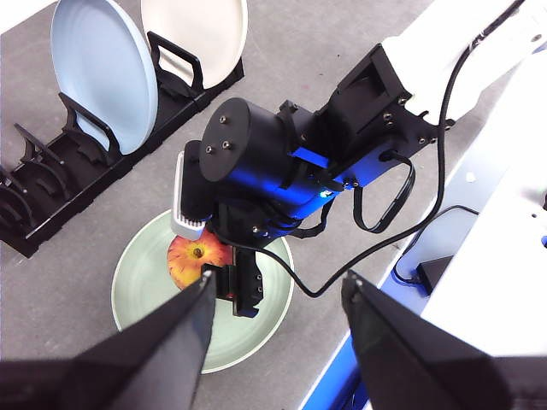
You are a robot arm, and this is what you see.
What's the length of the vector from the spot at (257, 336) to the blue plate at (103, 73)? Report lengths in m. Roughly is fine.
approx 0.39 meters
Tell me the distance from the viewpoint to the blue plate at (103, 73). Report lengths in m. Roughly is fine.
Maybe 0.51 meters.
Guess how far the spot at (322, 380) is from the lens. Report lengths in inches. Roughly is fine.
I'd estimate 16 inches.
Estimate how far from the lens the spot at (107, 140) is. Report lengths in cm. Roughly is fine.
Approximately 52 centimeters.
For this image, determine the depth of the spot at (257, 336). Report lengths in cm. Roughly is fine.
Looks like 40 centimeters.
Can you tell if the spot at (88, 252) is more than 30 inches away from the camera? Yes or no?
no
